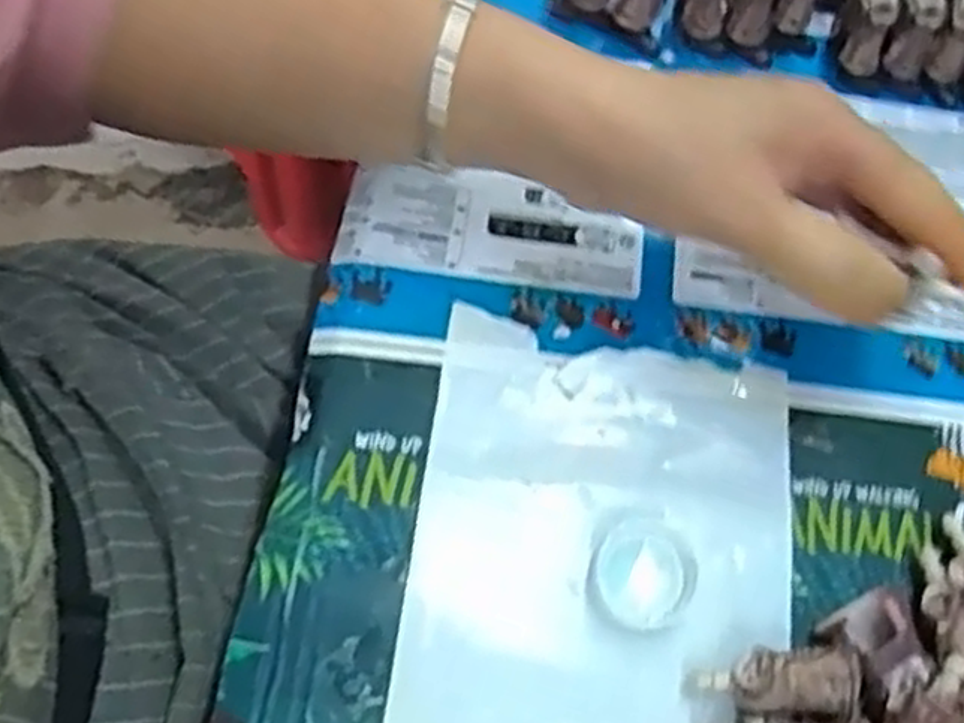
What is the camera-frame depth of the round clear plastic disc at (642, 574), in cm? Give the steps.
Opposite edges: (634, 513), (634, 635)
Real size across the view ≈ 3.8 cm
Size in the image = 635 - 513 = 122 px
Focal length ≈ 1040 px
Depth = focal length · real size / size in the image = 1040 · 3.8 / 122 = 32.4 cm
